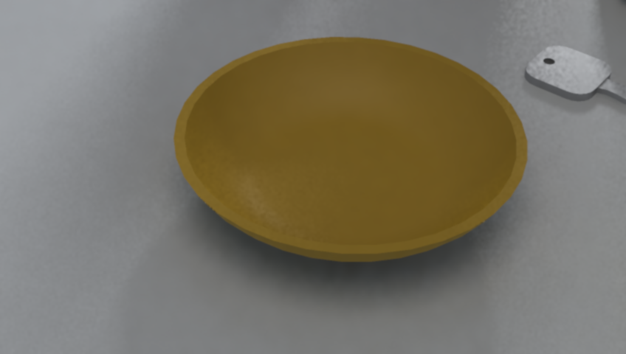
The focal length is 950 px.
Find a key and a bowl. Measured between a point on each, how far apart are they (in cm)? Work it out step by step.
Key: at (572, 74), depth ≈ 32.0 cm
Bowl: at (351, 147), depth ≈ 28.6 cm
Difference in the image plane ≈ 8.0 cm
Depth difference = 32.0 - 28.6 = 3.4 cm
Distance = sqrt(difference in the image plane^2 + depth difference^2) = sqrt(8.0^2 + 3.4^2) = 8.7 cm
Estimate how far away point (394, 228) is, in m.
0.26
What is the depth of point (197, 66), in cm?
32.6
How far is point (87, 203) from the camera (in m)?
0.27
